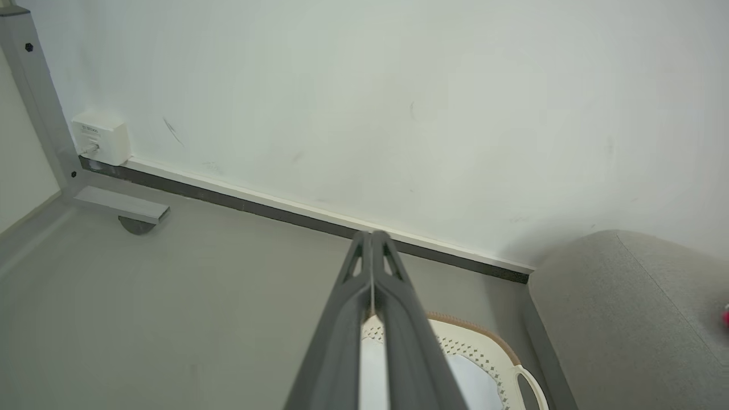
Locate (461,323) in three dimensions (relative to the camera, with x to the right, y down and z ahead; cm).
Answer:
(17.3, 19.0, 49.0)

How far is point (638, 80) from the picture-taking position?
18.97 inches

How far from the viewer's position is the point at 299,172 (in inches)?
25.49

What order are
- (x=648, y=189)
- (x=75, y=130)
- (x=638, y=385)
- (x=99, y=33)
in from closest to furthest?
(x=638, y=385)
(x=99, y=33)
(x=75, y=130)
(x=648, y=189)

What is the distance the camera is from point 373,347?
48.2 centimetres

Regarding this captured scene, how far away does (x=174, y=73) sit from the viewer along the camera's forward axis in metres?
0.52

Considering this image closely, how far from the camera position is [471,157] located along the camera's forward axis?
1.980 feet

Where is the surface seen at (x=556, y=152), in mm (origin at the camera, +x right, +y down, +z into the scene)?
(411, -139, 583)

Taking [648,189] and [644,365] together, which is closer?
[644,365]

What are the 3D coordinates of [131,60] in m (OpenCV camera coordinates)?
(-0.446, -0.300, 0.506)

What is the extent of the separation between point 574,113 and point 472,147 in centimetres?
19.8

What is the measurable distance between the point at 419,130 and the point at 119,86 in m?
0.62

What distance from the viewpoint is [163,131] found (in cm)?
59.6

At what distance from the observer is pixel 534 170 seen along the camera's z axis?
614 mm

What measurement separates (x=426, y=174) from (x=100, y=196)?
68.1cm

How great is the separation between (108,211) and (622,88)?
3.345 feet

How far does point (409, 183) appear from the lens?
655mm

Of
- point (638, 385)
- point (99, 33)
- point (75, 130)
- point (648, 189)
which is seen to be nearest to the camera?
point (638, 385)

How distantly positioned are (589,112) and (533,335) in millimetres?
499

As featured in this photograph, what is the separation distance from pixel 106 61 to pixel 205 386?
2.063 feet

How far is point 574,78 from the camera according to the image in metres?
0.49

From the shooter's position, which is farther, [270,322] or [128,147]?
[128,147]
